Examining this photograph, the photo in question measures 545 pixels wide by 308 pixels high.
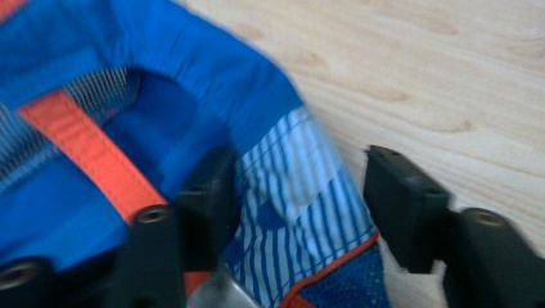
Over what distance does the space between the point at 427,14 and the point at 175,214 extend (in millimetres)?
184

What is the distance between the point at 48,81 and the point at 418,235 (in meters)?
0.114

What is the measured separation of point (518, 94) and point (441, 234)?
12.9 centimetres

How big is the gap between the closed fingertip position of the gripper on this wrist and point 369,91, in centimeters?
6.6

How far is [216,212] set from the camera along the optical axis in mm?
72

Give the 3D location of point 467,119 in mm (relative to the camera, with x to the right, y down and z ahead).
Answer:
(99, -17, 141)

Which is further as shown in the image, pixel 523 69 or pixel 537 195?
pixel 523 69

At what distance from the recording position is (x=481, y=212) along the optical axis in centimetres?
6.6

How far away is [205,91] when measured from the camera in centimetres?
8.8

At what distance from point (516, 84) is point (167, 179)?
18.2 cm

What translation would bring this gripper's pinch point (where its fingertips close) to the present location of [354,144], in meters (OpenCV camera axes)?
(0.030, -0.011, 0.021)

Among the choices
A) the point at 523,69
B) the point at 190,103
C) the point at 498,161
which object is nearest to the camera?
the point at 190,103

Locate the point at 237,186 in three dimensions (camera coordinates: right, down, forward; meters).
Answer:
(-0.011, 0.010, 0.089)

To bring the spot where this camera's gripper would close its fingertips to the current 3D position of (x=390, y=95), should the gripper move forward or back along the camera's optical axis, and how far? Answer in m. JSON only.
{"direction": "forward", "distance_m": 0.033}

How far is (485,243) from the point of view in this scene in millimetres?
57

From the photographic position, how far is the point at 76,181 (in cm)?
11.2

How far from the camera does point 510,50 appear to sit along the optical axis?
0.159 meters

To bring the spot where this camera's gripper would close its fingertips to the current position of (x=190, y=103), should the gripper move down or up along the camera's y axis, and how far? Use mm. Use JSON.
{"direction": "up", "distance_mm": 26}

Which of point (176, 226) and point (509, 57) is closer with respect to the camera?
point (176, 226)

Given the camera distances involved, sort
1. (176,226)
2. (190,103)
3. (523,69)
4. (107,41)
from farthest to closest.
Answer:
(523,69) > (190,103) > (107,41) > (176,226)

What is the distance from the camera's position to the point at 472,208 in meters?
0.068

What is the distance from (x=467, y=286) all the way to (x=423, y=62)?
0.432 ft

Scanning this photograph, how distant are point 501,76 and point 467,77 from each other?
0.064 ft

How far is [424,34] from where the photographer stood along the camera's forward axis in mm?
162

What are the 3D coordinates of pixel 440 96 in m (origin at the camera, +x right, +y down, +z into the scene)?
(0.088, -0.030, 0.146)

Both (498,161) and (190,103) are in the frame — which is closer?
(190,103)

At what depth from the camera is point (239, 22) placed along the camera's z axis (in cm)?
16.2
